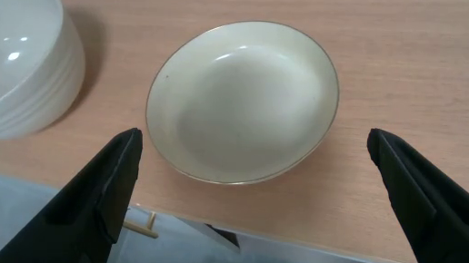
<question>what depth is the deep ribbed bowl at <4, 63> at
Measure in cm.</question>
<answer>29.1 centimeters</answer>
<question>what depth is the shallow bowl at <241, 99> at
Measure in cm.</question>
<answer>25.3 centimeters</answer>
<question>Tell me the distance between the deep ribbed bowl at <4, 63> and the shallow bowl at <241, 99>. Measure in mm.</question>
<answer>238 millimeters</answer>
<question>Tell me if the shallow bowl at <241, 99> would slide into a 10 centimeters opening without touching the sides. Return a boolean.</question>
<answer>false</answer>
